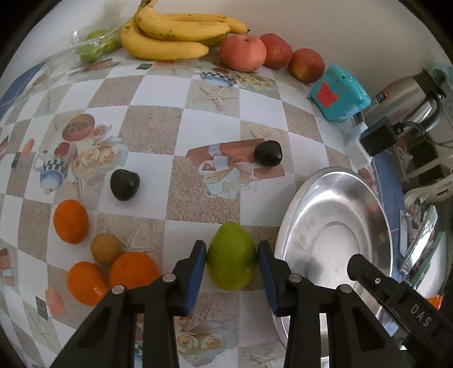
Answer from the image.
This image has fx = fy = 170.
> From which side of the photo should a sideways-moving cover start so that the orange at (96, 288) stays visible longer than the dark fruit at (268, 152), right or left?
right
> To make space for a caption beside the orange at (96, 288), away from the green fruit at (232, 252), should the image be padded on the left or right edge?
left
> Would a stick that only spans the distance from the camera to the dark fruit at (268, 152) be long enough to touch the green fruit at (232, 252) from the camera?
yes
